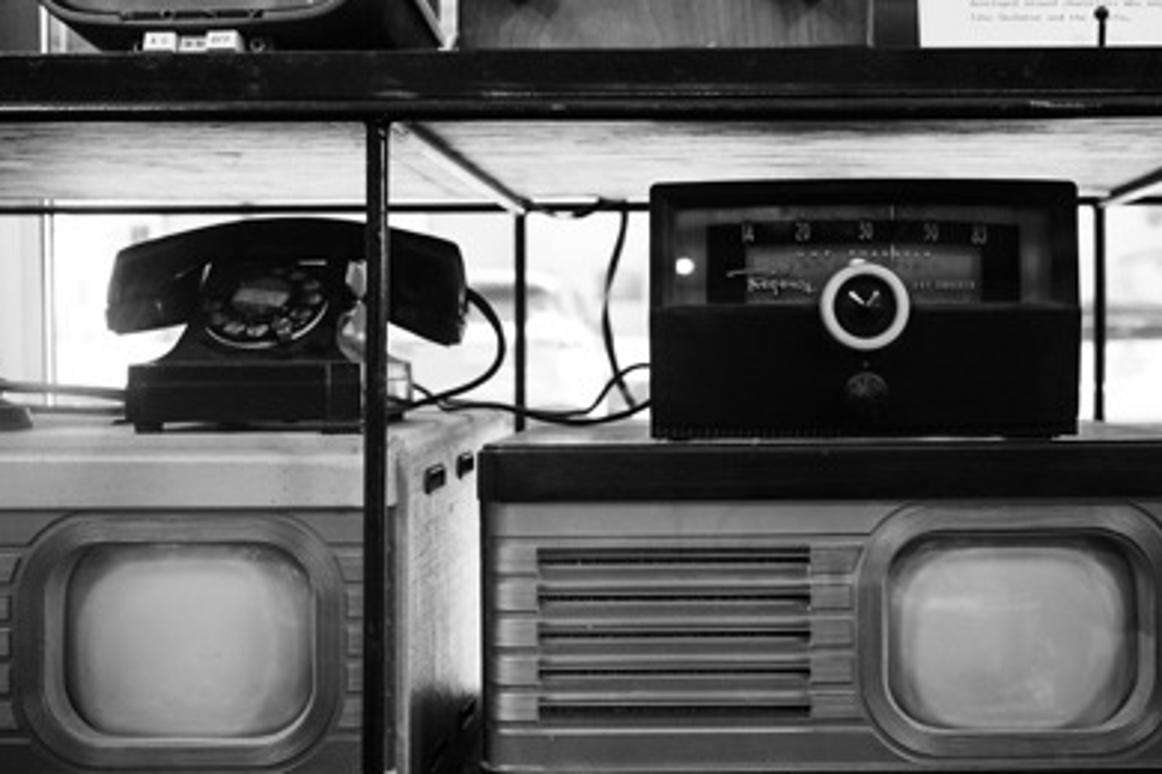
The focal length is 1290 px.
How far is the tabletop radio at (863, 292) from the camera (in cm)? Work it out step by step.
Edges: (648, 309), (1080, 309)
Real span ≈ 32.5 cm
Span in the image = 1080 - 648 = 432 px
Distance = focal length · real span / span in the image = 1290 · 32.5 / 432 = 97.0 cm
